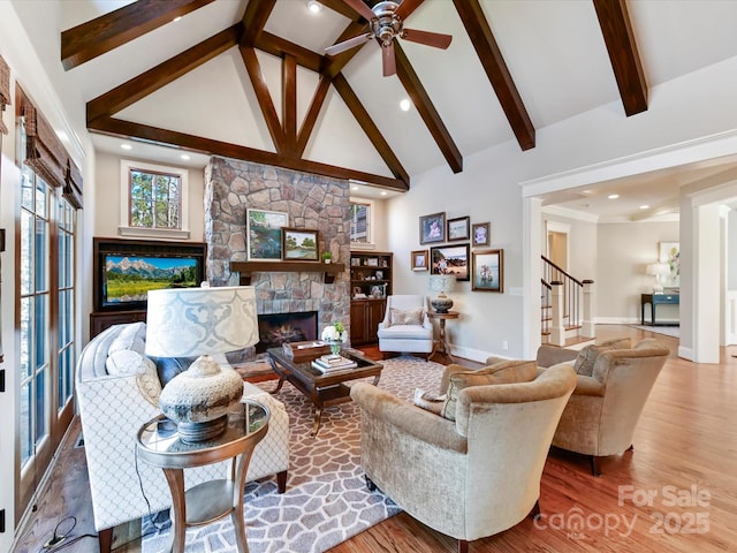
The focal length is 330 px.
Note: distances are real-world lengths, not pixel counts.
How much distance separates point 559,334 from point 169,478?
19.1ft

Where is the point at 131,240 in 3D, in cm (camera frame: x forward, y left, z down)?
(459, 332, -51)

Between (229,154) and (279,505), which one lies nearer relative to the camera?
(279,505)

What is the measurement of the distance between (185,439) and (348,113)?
18.8ft

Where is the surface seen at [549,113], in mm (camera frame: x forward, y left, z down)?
(4172, -2317, -2081)

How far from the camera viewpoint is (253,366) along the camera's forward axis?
476 cm

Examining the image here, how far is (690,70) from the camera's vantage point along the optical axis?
317 centimetres

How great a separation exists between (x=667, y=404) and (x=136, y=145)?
22.7 feet

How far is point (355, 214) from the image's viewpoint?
6.98 meters

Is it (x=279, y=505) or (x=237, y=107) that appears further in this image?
(x=237, y=107)

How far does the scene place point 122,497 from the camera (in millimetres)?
1625

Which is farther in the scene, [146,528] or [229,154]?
[229,154]

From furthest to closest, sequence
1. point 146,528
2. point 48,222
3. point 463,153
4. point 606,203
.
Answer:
point 606,203 → point 463,153 → point 48,222 → point 146,528

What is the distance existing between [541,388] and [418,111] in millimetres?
4747

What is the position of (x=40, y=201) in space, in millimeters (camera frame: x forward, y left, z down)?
(2244, 2251, -518)

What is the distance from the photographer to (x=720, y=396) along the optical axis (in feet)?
11.5

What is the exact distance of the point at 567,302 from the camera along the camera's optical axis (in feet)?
21.8

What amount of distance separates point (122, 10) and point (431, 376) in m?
4.97

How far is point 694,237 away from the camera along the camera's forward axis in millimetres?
4914

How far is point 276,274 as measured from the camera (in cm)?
521

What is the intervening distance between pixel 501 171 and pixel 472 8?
81.8 inches

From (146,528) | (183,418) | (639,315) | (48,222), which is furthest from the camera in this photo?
(639,315)

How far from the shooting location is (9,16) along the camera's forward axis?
1631 mm
